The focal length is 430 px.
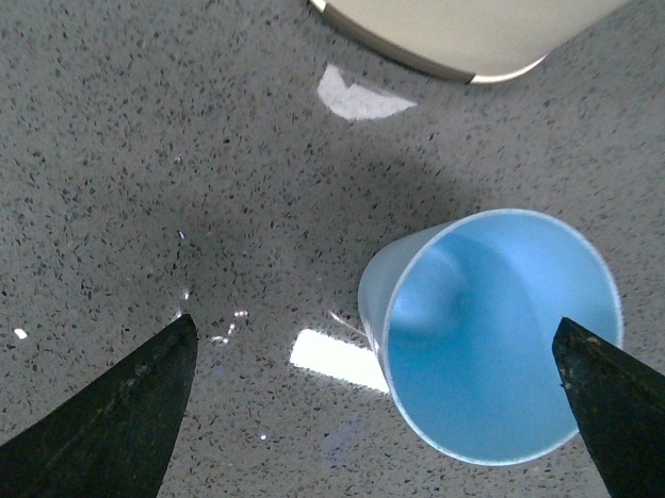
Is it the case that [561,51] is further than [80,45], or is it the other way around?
[561,51]

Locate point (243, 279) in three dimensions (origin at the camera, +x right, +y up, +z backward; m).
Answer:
(-0.040, -0.014, -0.193)

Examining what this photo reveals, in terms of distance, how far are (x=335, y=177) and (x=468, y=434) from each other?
121 mm

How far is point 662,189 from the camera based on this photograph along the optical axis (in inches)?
9.07

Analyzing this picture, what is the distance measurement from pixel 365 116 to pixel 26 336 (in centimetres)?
17.7

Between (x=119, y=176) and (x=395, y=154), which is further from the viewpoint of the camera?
(x=395, y=154)

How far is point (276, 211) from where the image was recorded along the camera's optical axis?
195 mm

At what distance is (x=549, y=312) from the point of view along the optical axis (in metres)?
0.155

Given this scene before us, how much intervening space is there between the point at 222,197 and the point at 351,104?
0.074 m

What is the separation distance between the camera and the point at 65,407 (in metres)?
0.069

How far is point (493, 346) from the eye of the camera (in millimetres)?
178

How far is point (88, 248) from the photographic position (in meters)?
0.181

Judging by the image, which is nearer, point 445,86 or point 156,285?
point 156,285

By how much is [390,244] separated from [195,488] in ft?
0.472

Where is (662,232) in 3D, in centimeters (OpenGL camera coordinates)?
(18.1, 0.9, -23.1)

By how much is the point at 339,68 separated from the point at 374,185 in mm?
57

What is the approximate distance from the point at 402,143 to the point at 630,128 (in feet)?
0.423

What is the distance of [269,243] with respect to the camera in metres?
0.194

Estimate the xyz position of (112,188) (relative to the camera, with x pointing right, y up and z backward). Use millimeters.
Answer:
(-95, 26, -182)

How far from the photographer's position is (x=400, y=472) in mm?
210

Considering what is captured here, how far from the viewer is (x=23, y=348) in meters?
0.178
